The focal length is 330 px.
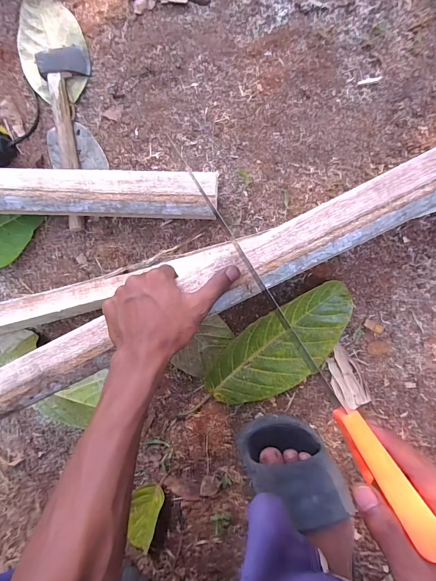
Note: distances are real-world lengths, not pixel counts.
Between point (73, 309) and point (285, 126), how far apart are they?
395mm

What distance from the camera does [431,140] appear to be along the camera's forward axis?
1.427 ft

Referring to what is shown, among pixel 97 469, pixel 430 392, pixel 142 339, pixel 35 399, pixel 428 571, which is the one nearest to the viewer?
pixel 428 571

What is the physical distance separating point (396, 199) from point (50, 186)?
0.43 meters

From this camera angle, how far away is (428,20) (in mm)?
437

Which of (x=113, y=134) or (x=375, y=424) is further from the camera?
(x=113, y=134)

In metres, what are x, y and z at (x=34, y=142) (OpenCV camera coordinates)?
(-0.280, -0.227, 0.507)

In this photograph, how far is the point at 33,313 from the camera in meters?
0.46

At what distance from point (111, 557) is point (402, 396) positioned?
0.39 meters

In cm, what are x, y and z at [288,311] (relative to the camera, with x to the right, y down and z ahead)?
(9.6, 2.8, 44.9)

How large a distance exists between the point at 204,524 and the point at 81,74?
68.8 cm

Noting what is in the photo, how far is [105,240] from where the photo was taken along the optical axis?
0.50 meters

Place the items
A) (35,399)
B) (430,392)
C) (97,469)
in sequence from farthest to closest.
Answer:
1. (430,392)
2. (35,399)
3. (97,469)

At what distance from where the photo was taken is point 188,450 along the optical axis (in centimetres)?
49.4

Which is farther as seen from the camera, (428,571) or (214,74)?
(214,74)

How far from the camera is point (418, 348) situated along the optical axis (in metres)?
0.44

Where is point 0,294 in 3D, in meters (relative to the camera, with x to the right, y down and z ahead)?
(-0.346, 0.007, 0.526)

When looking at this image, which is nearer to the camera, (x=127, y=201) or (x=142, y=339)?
(x=142, y=339)

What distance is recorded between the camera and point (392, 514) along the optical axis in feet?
0.74

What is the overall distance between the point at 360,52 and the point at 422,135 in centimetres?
14.2

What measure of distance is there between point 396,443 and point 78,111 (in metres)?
0.57

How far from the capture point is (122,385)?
0.32 metres

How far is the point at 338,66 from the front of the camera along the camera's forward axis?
0.45 meters
